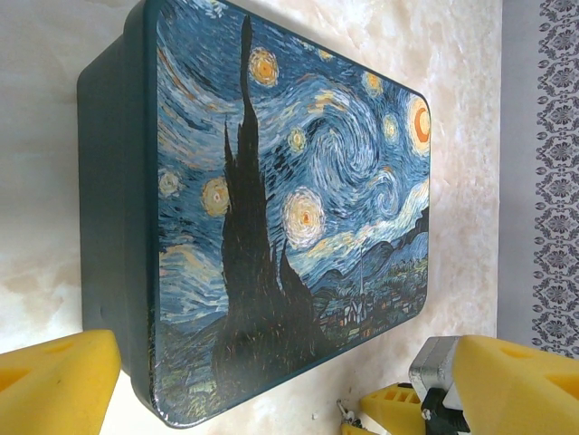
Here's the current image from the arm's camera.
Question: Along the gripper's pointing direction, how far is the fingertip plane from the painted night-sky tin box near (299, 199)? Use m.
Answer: 0.055

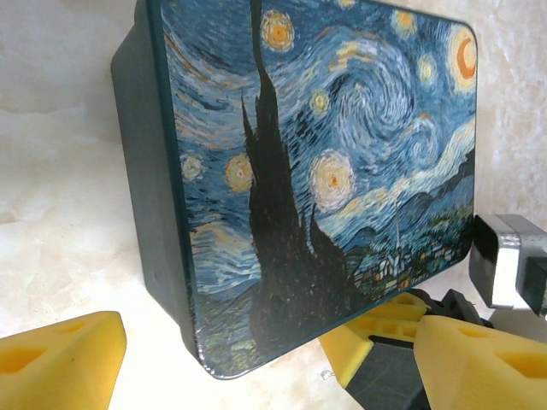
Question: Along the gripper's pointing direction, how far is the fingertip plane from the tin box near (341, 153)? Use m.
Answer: 0.055

